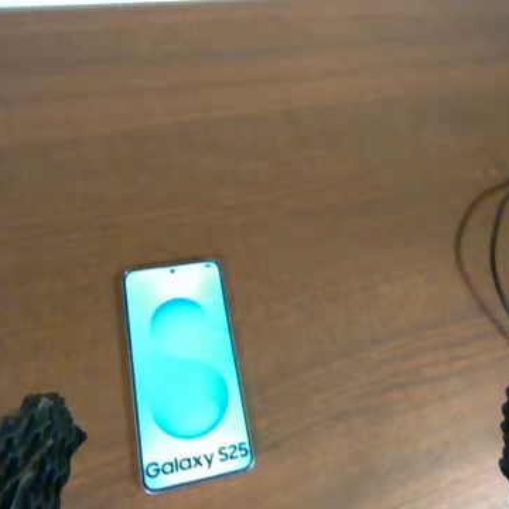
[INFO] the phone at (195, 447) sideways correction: Left: 2.4 in
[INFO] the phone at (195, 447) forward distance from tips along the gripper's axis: 5.4 in
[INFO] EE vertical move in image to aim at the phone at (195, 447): Down
